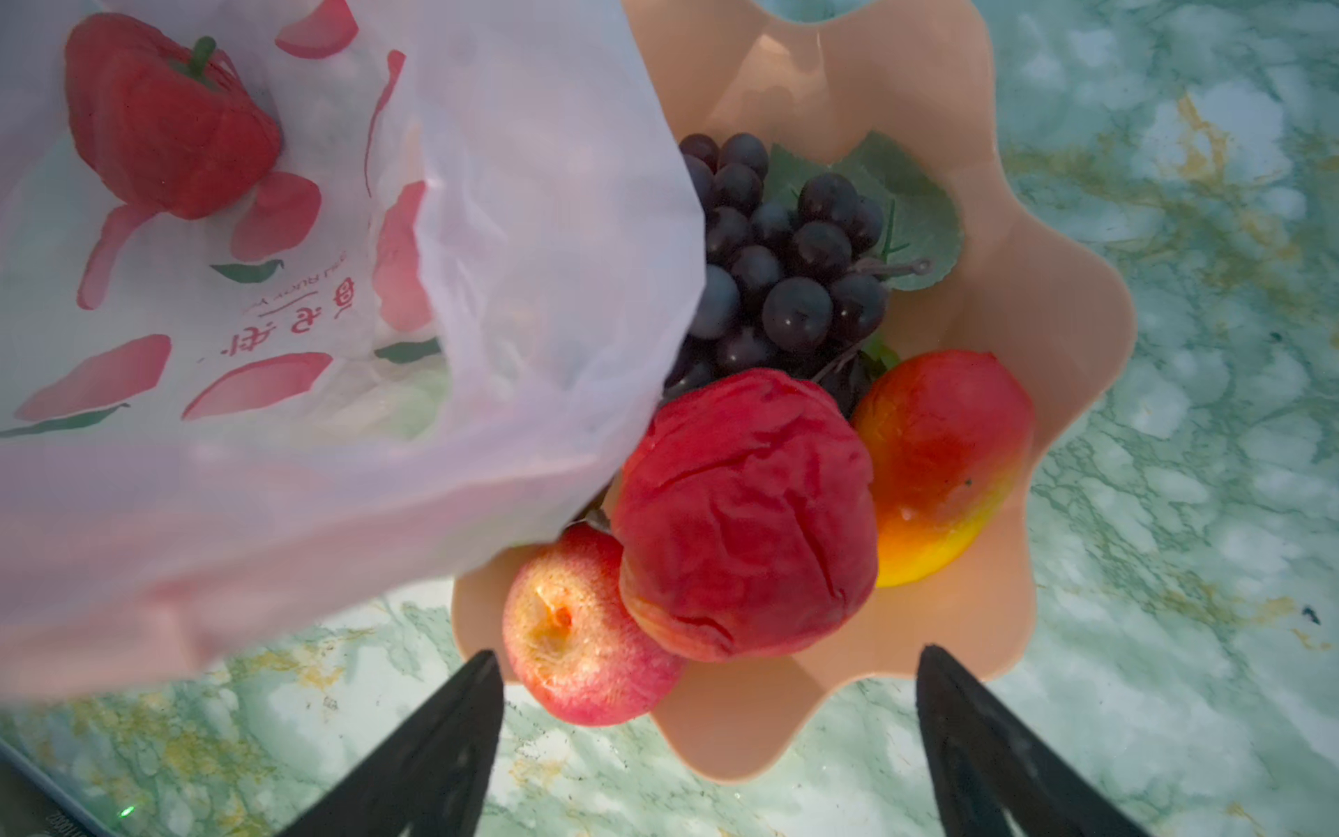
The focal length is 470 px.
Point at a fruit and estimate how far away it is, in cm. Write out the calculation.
Position in the image: (747, 506)
Edges: (611, 527), (872, 501)
Size in the image = √((872 - 611)² + (527 - 501)²) = 262 px
Actual size ≈ 5.8 cm
Depth = focal length × actual size / size in the image = 470 × 5.8 / 262 = 10.4 cm
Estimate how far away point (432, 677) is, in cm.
25.2
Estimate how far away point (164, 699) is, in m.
0.28
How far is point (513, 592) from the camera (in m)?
0.14
